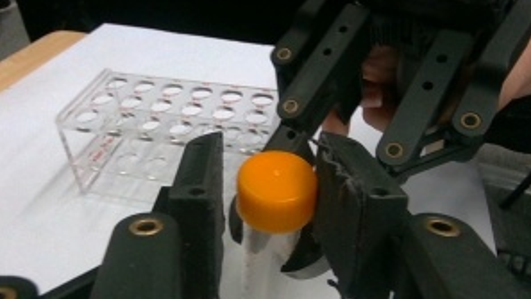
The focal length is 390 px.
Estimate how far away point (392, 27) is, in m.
0.144
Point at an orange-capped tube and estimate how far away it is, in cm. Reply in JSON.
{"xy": [278, 183], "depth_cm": 9.9}
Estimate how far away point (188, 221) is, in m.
0.075
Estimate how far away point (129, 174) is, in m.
0.292
